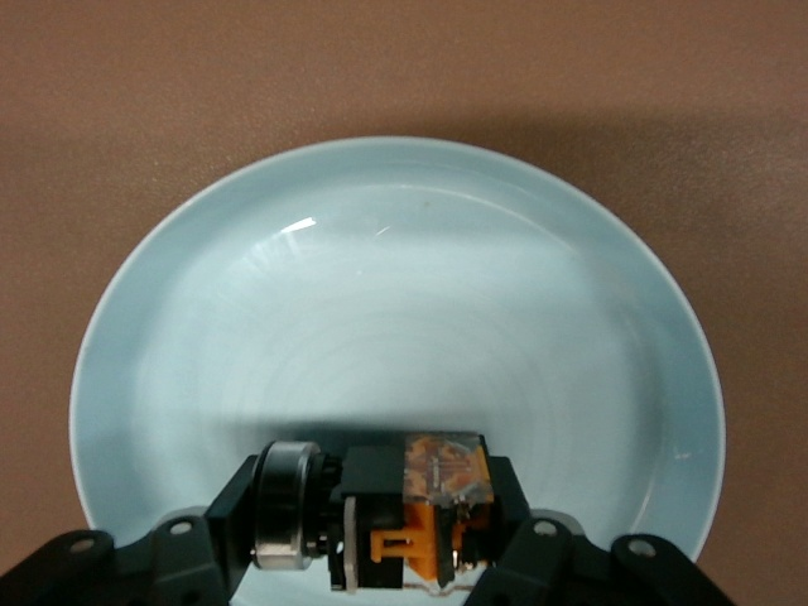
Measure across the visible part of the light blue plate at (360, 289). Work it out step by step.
Physical size ≈ 16.9 cm
Opposite edges: (86, 334), (708, 351)
Size in the image = sqrt((708 - 86)^2 + (351 - 334)^2) = 622 px
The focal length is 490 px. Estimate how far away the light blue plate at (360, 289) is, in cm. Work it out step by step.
Distance = focal length * physical size / size in the image = 490 * 16.9 / 622 = 13.3 cm
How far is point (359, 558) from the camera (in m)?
0.122
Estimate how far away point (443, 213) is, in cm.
13.4
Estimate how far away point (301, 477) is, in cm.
12.8
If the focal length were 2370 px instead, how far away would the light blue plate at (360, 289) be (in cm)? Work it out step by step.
Distance = focal length * physical size / size in the image = 2370 * 16.9 / 622 = 64.4 cm
